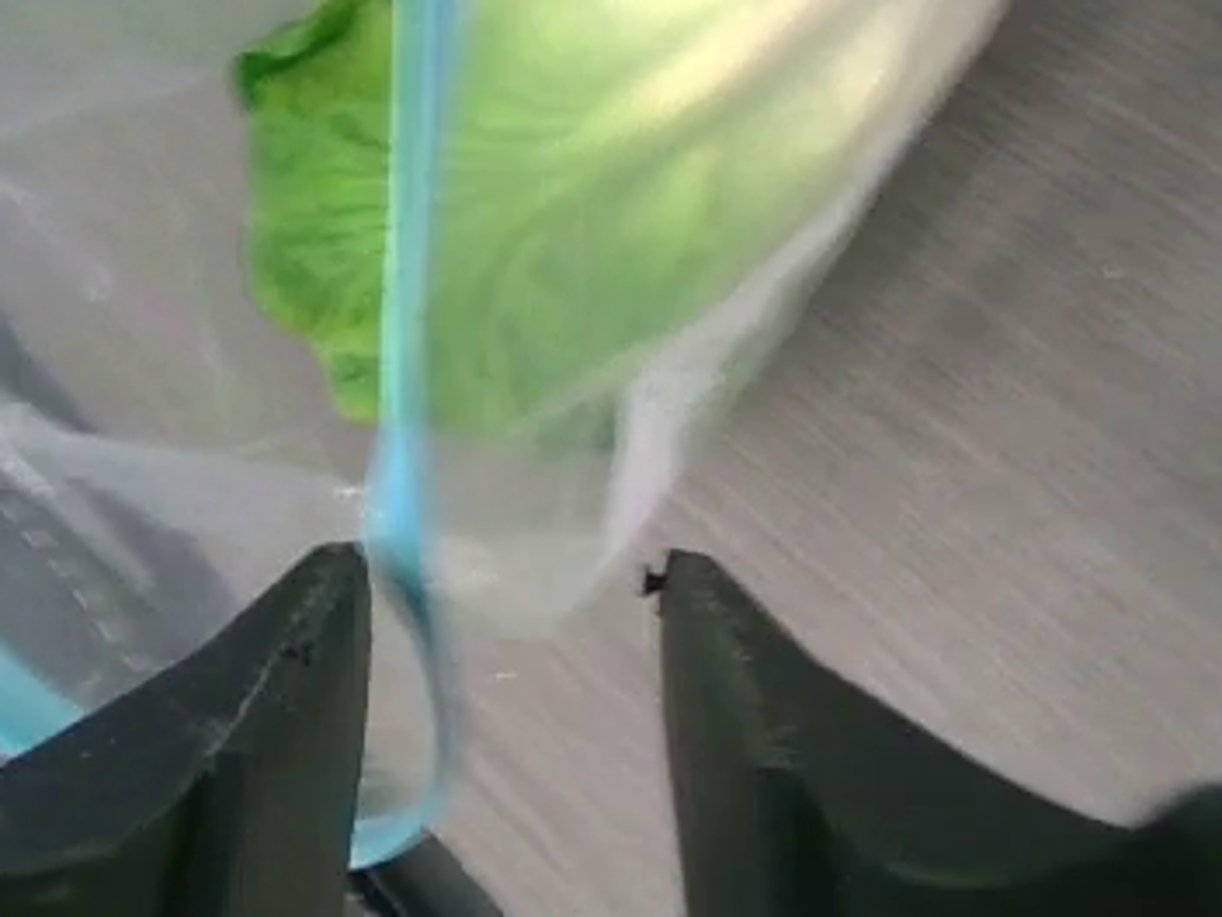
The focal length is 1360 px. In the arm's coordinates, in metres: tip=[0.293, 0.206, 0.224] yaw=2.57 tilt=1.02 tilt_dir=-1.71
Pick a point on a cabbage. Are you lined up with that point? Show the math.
Cabbage: pixel (682, 32)
Going straight down, the gripper lands at: (1010, 504)
Error right in the picture: about -0.027 m
Error up in the picture: about 0.087 m
Picture right, in the arm's axes = (cos(yaw), sin(yaw)) = (cos(2.57), sin(2.57)) = (-0.841, 0.541)
Picture up, in the arm's axes = (-sin(yaw), cos(yaw)) = (-0.541, -0.841)
Move = error right * picture right + error up * picture up = -0.027 * (-0.841, 0.541) + 0.087 * (-0.541, -0.841) = (-0.024, -0.088) m
Goal = tip + move = (0.293, 0.206) + (-0.024, -0.088) = (0.269, 0.118) m
Distance to move = sqrt((-0.024)^2 + (-0.088)^2) = 0.091 m
Lined up (within 0.02 m)? 0.091 >= 0.02, so no
